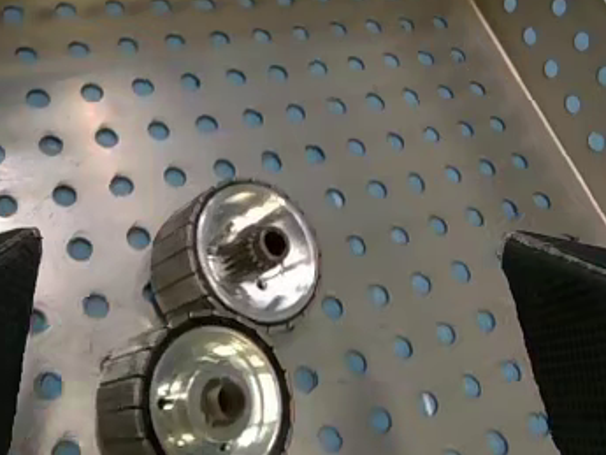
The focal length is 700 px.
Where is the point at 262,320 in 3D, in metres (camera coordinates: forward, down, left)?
(0.143, 0.019, 0.008)

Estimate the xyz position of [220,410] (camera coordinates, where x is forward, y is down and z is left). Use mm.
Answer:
(129, 34, 15)

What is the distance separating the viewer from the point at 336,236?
190 mm

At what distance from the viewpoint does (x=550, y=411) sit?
3.79 inches

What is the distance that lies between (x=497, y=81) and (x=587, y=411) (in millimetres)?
173

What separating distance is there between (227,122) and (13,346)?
0.114 metres

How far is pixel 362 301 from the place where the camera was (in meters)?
0.185

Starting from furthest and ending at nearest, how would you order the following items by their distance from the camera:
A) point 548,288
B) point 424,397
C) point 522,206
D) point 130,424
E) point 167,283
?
point 522,206 > point 424,397 > point 167,283 > point 130,424 > point 548,288

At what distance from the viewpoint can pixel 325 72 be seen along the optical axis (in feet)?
0.696

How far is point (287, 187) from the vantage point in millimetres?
189

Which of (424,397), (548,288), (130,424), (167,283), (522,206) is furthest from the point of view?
(522,206)

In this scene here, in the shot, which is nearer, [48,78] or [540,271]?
[540,271]

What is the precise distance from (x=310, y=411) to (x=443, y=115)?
0.106 metres

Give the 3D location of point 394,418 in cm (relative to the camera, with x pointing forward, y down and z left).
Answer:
(17.5, 4.6, -2.1)

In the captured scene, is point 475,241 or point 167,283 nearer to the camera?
point 167,283

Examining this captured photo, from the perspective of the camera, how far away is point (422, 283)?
0.642ft

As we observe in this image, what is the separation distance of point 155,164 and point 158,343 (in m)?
0.060

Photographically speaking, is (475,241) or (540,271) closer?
(540,271)

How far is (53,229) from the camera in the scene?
0.513ft

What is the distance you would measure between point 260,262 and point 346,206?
55mm

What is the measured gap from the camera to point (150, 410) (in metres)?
0.123

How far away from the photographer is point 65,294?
15.2cm

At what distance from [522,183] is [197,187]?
0.349ft
